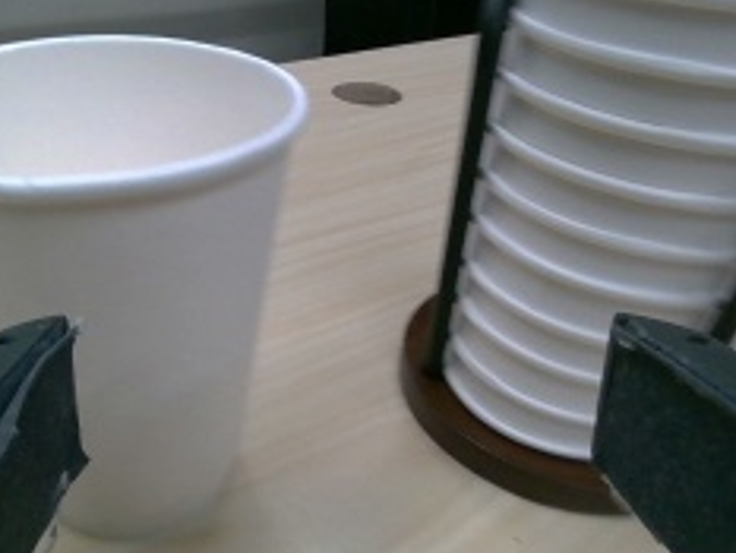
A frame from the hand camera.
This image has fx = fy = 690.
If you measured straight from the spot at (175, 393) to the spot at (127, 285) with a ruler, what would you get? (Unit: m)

About 0.034 meters.

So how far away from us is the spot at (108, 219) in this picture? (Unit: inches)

The depth is 4.4 inches.

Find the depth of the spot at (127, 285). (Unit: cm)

Depth: 12.0 centimeters.

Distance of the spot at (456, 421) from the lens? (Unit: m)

Estimated at 0.210 meters.

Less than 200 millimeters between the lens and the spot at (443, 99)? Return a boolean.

False

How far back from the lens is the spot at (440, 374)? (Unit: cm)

Depth: 22.3 centimeters.

